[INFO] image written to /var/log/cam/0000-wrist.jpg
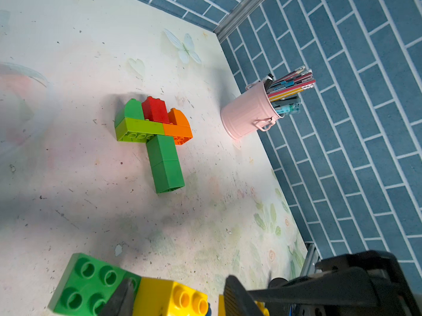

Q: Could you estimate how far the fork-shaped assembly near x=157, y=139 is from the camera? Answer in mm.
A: roughly 290 mm
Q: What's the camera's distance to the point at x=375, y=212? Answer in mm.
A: roughly 619 mm
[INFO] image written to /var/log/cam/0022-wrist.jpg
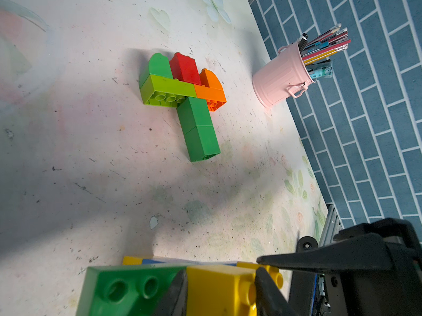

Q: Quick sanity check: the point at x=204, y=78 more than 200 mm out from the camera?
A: yes
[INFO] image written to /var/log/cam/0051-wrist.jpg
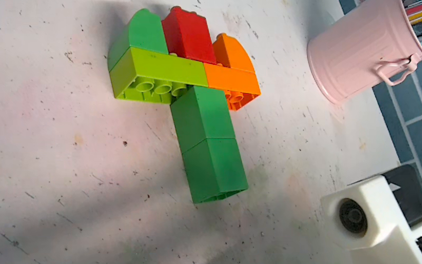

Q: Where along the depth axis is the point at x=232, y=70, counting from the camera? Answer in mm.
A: roughly 311 mm
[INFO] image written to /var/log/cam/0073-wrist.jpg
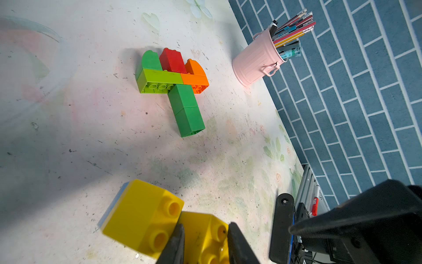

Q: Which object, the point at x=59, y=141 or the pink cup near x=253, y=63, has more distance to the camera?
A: the pink cup near x=253, y=63
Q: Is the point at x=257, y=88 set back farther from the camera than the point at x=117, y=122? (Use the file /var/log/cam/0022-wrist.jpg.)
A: yes
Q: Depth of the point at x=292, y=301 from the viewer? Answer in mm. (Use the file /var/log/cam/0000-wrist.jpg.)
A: roughly 140 mm
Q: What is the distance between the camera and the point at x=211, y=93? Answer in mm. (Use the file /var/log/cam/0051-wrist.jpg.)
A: roughly 284 mm
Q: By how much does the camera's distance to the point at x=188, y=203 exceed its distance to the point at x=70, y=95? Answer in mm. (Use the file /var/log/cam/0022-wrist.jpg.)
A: roughly 52 mm
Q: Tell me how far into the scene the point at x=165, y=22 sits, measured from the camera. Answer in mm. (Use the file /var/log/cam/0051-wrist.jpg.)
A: roughly 294 mm
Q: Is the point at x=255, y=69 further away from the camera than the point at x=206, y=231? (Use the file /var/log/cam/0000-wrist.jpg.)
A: yes
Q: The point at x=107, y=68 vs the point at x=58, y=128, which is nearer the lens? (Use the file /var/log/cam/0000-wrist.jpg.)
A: the point at x=58, y=128
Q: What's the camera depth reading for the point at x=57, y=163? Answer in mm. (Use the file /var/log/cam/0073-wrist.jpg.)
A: roughly 155 mm
